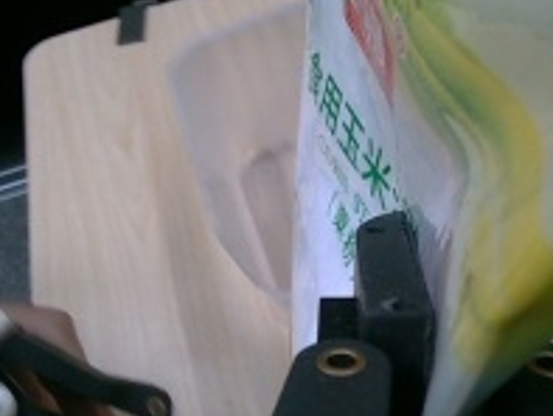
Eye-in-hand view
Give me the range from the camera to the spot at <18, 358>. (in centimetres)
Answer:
19.9 centimetres
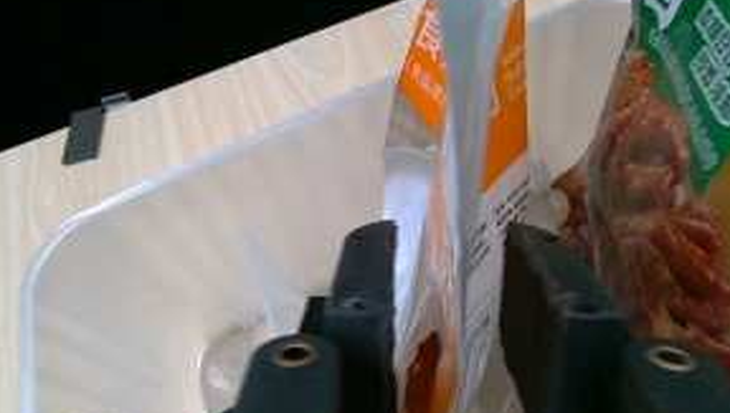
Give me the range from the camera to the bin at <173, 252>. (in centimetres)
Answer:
21.3 centimetres
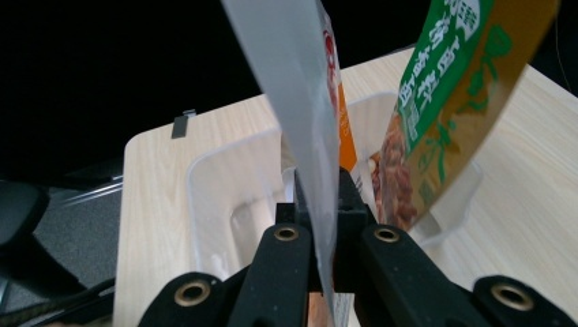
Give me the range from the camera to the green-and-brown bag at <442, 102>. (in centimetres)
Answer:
18.8 centimetres
